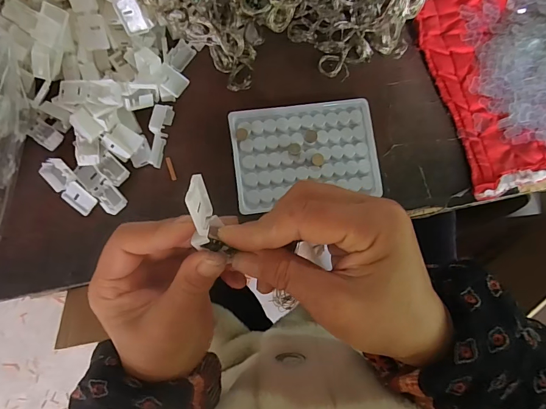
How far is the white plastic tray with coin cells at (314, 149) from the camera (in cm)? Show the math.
Edge pixels: (234, 163), (376, 146)
Physical span ≈ 13.2 cm
Apparent span = √((376 - 234)² + (163 - 146)²) = 143 px
Focal length ≈ 360 px
Distance from the camera = focal length × physical span / apparent span = 360 × 13.2 / 143 = 33.2 cm
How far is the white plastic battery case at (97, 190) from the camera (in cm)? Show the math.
Edge pixels: (77, 166), (118, 212)
Physical span ≈ 5.4 cm
Apparent span = √((118 - 77)² + (212 - 166)²) = 62 px
Distance from the camera = focal length × physical span / apparent span = 360 × 5.4 / 62 = 31.4 cm
